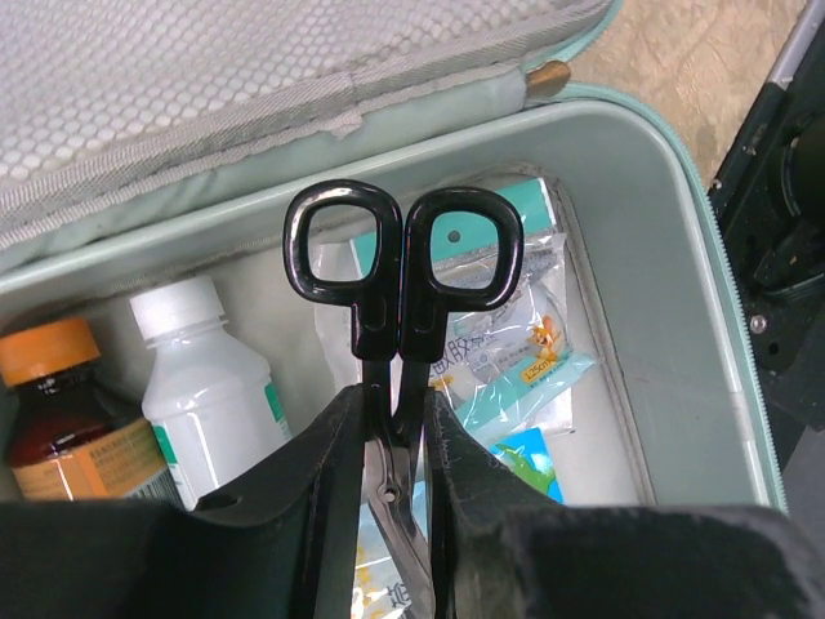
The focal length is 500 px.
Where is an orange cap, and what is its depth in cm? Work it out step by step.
Pixel: (41, 351)
Endpoints: (38, 326), (53, 373)
Apparent size = sqrt((53 - 38)**2 + (373 - 326)**2) = 49 px
Real size ~ 1.6 cm
Distance from the camera = focal length * real size / apparent size = 500 * 1.6 / 49 = 16.3 cm
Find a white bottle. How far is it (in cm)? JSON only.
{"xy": [213, 413], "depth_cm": 16.9}
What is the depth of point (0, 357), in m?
0.161
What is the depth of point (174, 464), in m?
0.172
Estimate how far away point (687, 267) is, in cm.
16.8
